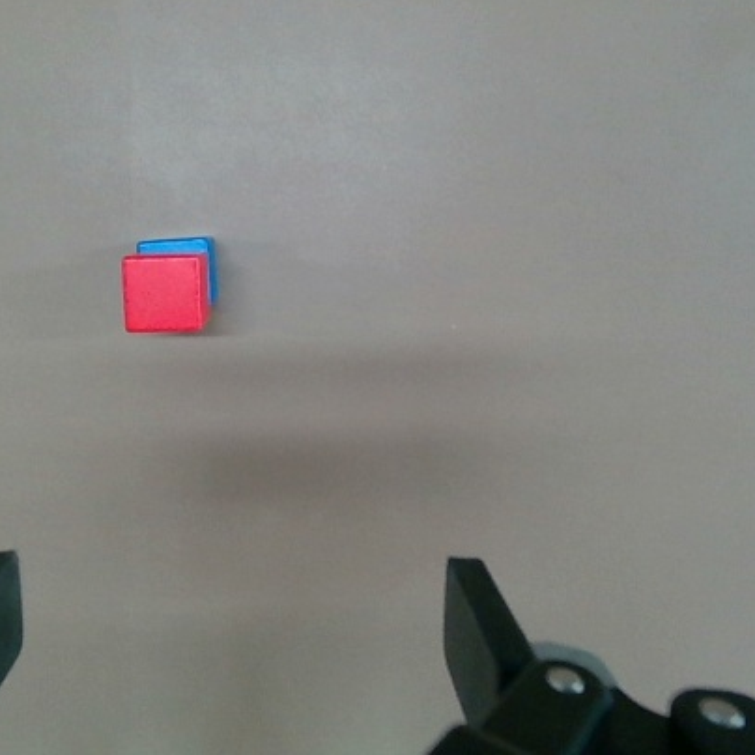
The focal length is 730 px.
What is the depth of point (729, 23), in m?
0.533
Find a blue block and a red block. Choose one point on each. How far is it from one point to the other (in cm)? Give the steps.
Blue block: pixel (167, 245), depth ~ 50.5 cm
Red block: pixel (167, 298), depth ~ 46.0 cm
Difference across the image ~ 3.8 cm
Depth difference = 50.5 - 46.0 = 4.5 cm
Distance = sqrt(difference across the image**2 + depth difference**2) = sqrt(3.8**2 + 4.5**2) = 5.9 cm
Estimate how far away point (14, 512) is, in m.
0.578
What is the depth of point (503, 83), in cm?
53.8
